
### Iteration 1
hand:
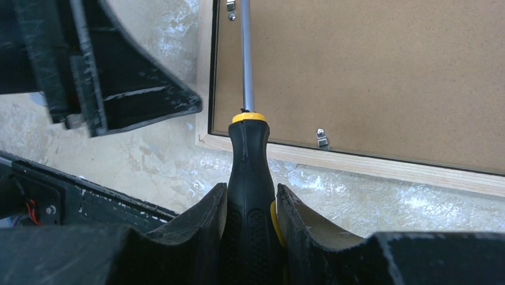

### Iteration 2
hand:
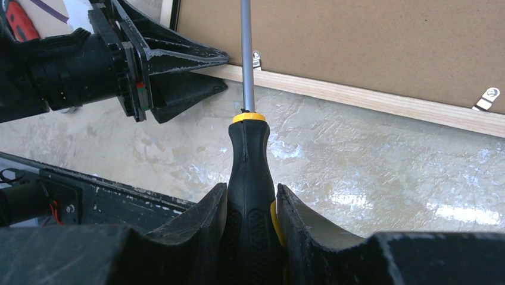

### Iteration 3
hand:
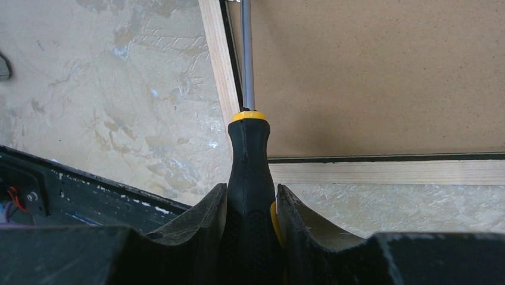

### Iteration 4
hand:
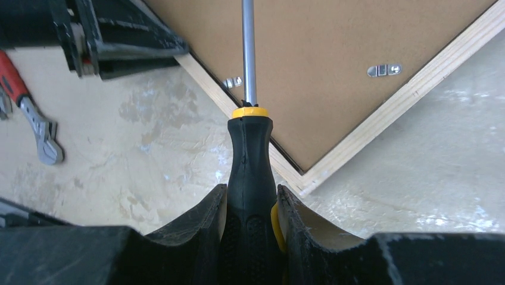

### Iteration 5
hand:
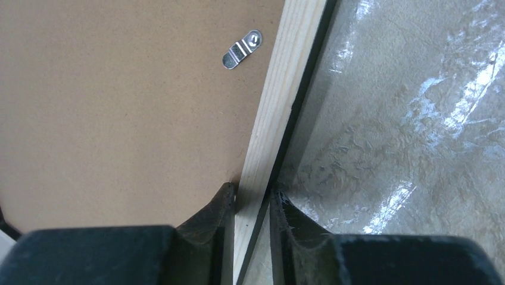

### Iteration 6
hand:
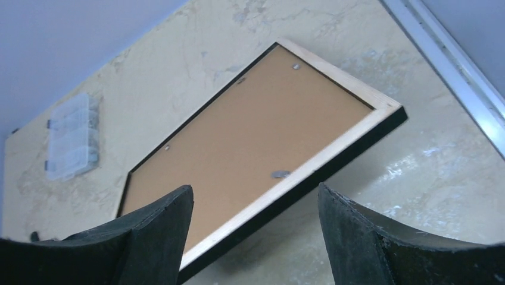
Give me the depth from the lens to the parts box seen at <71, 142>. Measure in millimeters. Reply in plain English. Around 636 millimeters.
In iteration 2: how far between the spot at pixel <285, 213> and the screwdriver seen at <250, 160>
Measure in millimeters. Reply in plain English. Roughly 28 millimeters.
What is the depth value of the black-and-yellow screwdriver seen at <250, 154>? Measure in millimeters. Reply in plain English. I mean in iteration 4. 115 millimeters from the camera.
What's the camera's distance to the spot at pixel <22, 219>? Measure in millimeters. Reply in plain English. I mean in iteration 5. Somewhere near 294 millimeters.
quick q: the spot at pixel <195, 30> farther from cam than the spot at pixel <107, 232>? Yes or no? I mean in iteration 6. Yes.
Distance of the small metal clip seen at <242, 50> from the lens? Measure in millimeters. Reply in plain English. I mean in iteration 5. Looks like 128 millimeters.
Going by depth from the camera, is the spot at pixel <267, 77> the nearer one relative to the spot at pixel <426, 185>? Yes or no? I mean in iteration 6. No.
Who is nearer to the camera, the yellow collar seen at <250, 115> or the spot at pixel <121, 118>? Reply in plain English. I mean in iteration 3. The yellow collar seen at <250, 115>, by the look of it.
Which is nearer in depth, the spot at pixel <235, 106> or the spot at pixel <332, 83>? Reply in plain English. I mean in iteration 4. I'd say the spot at pixel <332, 83>.
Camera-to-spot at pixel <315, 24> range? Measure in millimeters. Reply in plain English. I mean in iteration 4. I'd estimate 210 millimeters.
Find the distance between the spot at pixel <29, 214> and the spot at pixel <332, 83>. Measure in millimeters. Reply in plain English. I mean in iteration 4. roughly 572 millimeters
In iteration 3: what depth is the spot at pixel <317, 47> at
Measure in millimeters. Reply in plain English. About 156 millimeters.
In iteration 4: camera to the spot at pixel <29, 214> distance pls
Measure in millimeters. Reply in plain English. 468 millimeters, roughly.
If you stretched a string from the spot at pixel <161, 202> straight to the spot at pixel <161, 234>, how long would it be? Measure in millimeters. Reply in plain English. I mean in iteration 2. Roughly 301 millimeters.
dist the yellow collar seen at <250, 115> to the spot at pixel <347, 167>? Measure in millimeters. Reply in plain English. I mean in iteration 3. That's roughly 95 millimeters.
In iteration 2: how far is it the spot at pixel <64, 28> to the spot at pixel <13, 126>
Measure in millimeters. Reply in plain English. Close to 251 millimeters.
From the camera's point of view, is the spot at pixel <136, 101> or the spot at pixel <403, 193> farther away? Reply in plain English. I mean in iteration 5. Looks like the spot at pixel <136, 101>.
